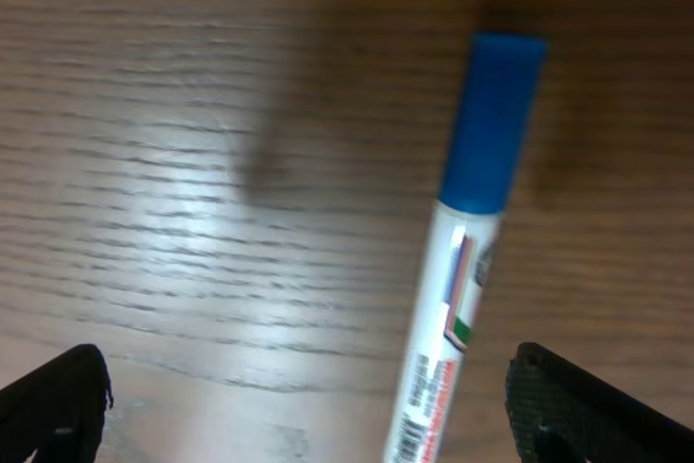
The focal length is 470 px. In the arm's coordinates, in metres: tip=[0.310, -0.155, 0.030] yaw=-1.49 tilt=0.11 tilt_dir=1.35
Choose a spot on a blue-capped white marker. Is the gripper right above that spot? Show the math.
Blue-capped white marker: pixel (506, 57)
Going straight down, the gripper lands at: (320, 272)
Error right in the image ≈ 0.038 m
Error up in the image ≈ 0.061 m
Image right, in the arm's axes = (cos(yaw), sin(yaw)) = (cos(-1.49), sin(-1.49)) = (0.081, -0.997)
Image up, in the arm's axes = (-sin(yaw), cos(yaw)) = (0.997, 0.081)
Move = error right × image right + error up × image up = 0.038 × (0.081, -0.997) + 0.061 × (0.997, 0.081) = (0.064, -0.033) m
Target = tip + move = (0.310, -0.155) + (0.064, -0.033) = (0.374, -0.188) m
Length of the move = √(0.064² + (-0.033)²) = 0.072 m
Lined up (within 0.02 m)? 0.072 ≥ 0.02, so no
